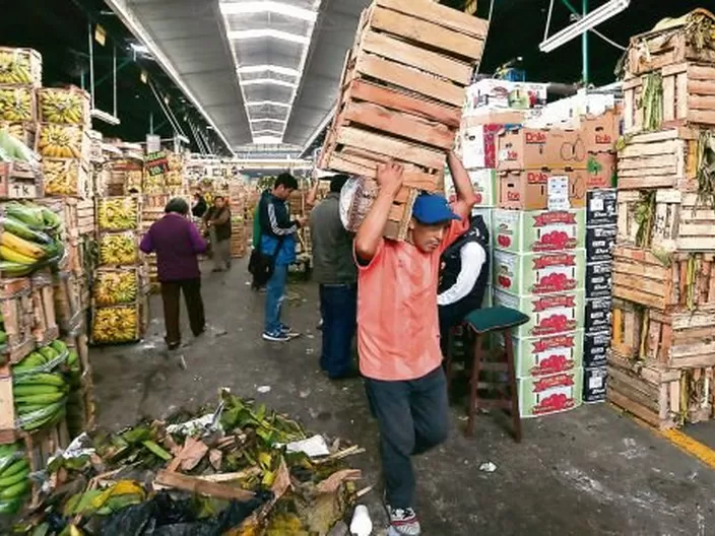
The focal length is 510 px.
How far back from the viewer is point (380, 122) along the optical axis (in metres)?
2.70

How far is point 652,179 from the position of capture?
14.8 ft

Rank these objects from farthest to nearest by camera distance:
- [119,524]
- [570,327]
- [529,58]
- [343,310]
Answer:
[529,58]
[343,310]
[570,327]
[119,524]

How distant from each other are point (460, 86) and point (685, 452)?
3.55 m

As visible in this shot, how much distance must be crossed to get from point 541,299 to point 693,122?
6.58 ft

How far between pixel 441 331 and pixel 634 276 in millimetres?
1913

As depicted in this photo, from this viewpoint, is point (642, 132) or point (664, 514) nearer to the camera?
point (664, 514)

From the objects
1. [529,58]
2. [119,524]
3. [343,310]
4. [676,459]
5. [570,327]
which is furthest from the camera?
[529,58]

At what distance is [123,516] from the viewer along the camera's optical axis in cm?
292

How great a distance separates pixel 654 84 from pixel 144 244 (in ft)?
21.1

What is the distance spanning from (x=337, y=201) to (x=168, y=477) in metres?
3.75

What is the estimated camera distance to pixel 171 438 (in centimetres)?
396

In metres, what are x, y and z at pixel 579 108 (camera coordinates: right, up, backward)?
(2.56, 1.84, -5.75)

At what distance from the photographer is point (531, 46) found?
12.4 metres

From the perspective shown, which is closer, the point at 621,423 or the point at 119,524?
the point at 119,524

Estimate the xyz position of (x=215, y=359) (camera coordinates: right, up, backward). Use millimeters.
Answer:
(-1882, -1228, -6955)

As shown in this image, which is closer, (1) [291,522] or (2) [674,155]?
(1) [291,522]

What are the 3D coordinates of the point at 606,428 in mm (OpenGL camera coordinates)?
(2285, -1474, -4553)

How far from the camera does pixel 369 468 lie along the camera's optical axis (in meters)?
4.06

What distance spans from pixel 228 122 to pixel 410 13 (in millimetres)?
27629

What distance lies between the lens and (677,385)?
4.49 meters

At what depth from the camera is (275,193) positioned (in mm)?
7401

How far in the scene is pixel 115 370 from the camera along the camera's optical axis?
6616mm
